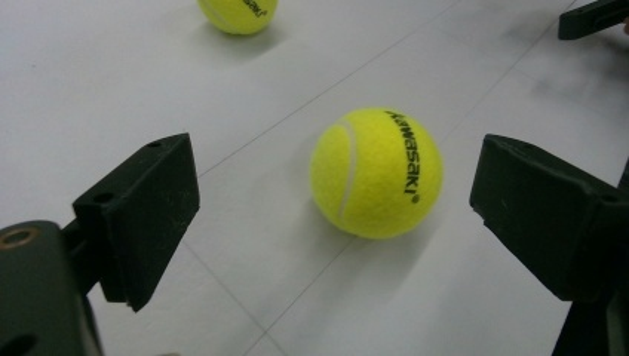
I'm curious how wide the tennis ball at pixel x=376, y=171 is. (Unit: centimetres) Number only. 6.1
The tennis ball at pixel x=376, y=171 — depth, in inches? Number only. 5.5
